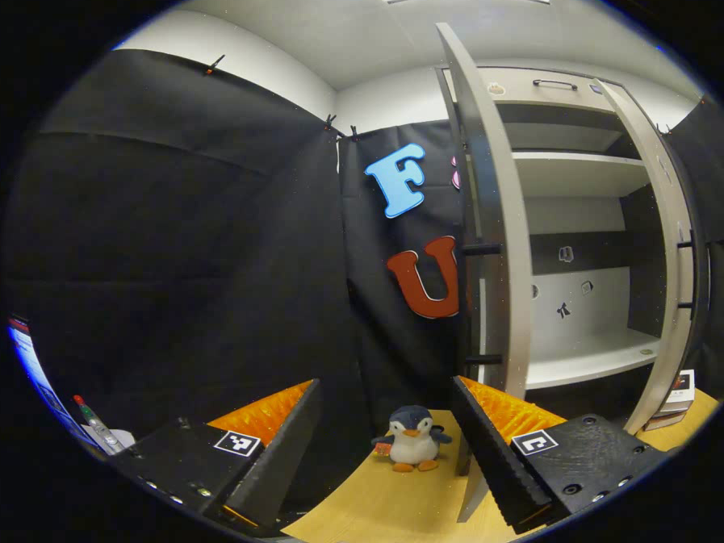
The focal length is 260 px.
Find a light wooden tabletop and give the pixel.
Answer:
(389,499)

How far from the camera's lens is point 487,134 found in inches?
5.51

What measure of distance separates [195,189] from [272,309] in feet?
1.418

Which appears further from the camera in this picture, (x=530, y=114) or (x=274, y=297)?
(x=274, y=297)

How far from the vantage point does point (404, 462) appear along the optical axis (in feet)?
1.698

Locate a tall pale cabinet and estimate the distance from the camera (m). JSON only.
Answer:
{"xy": [581, 216], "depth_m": 0.474}

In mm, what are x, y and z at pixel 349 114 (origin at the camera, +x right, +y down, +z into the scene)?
(-103, -1117, 1341)

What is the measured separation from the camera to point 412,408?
55.7cm

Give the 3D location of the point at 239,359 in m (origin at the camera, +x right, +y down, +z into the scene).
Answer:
(-0.337, 0.268, 0.607)

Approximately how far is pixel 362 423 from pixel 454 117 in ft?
4.268

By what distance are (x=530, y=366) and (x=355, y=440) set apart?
937 mm

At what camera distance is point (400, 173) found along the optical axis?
0.948 meters

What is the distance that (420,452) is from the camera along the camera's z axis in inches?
20.03

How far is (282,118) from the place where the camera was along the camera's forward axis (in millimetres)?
686

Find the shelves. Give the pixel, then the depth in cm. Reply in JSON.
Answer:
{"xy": [581, 357], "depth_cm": 36.2}

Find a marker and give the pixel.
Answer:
(92, 415)

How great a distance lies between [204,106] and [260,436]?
0.767 m

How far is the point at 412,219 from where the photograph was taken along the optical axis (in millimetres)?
938

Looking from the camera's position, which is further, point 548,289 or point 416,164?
point 416,164

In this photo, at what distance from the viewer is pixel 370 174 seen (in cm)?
100.5

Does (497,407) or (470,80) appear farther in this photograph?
(470,80)

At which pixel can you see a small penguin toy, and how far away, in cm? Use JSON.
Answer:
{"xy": [411, 449], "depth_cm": 51.5}
